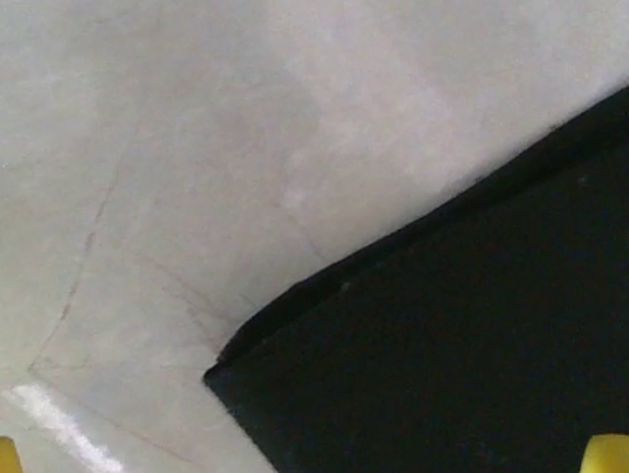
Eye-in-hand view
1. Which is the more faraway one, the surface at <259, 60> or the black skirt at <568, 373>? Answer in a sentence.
Given the surface at <259, 60> and the black skirt at <568, 373>, the farther one from the lens is the black skirt at <568, 373>.
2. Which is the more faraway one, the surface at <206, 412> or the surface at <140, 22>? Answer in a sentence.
Given the surface at <206, 412> and the surface at <140, 22>, the farther one from the lens is the surface at <206, 412>.
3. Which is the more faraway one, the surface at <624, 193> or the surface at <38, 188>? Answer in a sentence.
Given the surface at <624, 193> and the surface at <38, 188>, the farther one from the lens is the surface at <624, 193>.
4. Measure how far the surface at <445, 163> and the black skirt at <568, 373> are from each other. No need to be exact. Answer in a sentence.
The Euclidean distance from the surface at <445, 163> to the black skirt at <568, 373> measures 0.05 m.
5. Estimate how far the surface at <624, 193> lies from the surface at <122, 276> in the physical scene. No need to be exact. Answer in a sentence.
The distance from the surface at <122, 276> to the surface at <624, 193> is 0.10 m.
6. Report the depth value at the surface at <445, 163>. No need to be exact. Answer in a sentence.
The depth at the surface at <445, 163> is 0.12 m.
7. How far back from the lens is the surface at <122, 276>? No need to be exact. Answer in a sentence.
The surface at <122, 276> is at a depth of 0.11 m.
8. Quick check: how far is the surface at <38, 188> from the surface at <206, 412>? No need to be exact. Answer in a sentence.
The surface at <38, 188> and the surface at <206, 412> sit about 0.05 m from each other.
